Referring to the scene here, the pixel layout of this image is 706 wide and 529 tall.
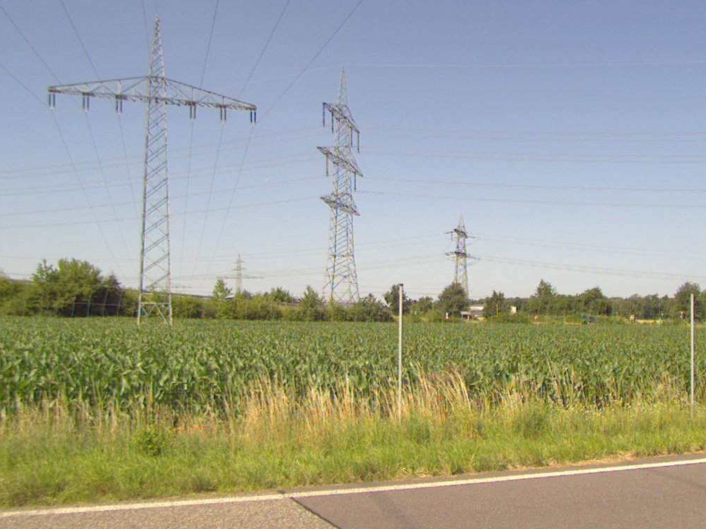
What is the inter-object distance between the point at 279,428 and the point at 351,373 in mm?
4509

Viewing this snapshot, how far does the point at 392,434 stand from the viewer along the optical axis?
7.87 metres

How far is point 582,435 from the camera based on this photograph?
7.98 m

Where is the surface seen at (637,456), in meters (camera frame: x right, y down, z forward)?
(3.18, 2.06, 7.47)

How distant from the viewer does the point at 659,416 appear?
32.0 ft

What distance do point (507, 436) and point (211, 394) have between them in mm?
5382

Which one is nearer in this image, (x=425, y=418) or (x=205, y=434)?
(x=205, y=434)

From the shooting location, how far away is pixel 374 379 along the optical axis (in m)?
12.8

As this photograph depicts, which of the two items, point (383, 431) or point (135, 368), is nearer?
point (383, 431)

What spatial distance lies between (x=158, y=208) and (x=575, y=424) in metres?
69.3

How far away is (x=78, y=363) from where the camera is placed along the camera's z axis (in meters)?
13.4

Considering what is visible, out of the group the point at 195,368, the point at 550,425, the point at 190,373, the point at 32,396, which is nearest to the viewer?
the point at 550,425

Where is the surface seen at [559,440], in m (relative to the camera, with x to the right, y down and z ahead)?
(2.37, 1.94, 7.75)

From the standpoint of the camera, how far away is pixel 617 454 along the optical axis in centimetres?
761

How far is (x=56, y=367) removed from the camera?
12029 mm

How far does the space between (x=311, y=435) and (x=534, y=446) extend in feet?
8.15

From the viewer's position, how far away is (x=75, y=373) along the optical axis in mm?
11136

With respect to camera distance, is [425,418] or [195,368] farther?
[195,368]

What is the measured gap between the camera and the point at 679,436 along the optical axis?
840 centimetres

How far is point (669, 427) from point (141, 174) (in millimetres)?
70339

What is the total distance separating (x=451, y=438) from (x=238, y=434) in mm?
2418

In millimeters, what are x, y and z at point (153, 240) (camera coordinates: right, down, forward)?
(-20734, -2310, 73248)

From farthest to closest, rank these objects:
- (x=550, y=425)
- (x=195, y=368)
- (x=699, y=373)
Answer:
(x=699, y=373)
(x=195, y=368)
(x=550, y=425)
